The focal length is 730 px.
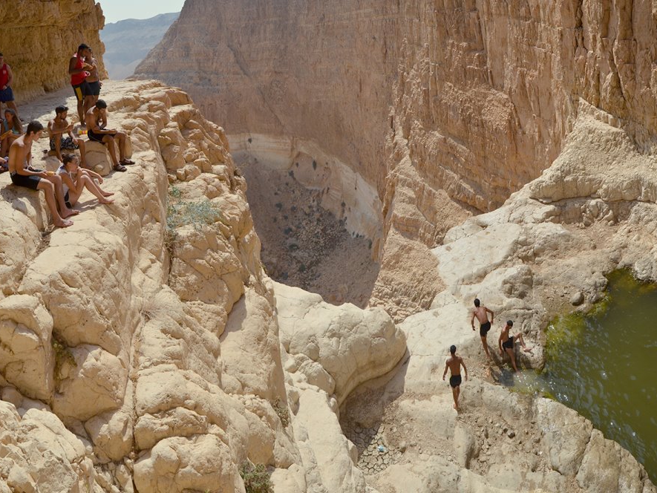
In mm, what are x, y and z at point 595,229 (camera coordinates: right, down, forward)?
(6132, -399, 16591)

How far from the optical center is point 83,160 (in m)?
10.4

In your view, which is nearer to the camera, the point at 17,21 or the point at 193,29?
the point at 17,21

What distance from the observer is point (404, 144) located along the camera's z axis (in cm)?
3009

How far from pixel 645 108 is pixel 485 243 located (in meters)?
4.74

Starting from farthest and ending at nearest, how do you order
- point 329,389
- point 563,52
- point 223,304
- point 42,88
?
1. point 563,52
2. point 42,88
3. point 329,389
4. point 223,304

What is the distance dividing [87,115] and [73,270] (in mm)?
3882

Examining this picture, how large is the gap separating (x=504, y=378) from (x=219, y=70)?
3837 centimetres

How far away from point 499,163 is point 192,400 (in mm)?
18064

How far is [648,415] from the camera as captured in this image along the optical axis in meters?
11.8

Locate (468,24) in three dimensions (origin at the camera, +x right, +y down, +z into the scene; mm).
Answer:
(4810, -7587, 24876)

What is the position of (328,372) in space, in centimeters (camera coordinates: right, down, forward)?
(0, 218, 1264)

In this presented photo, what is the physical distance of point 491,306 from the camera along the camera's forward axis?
48.5 ft

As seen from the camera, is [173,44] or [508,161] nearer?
[508,161]

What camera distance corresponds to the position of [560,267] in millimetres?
15571

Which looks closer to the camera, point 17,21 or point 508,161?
point 17,21

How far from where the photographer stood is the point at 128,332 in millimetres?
8095

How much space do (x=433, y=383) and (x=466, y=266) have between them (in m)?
4.16

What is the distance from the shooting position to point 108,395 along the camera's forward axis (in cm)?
712

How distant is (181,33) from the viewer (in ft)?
164

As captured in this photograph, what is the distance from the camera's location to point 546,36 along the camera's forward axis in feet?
65.4

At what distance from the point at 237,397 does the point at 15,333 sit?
3.17 m

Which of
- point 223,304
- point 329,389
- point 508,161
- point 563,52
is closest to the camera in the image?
point 223,304
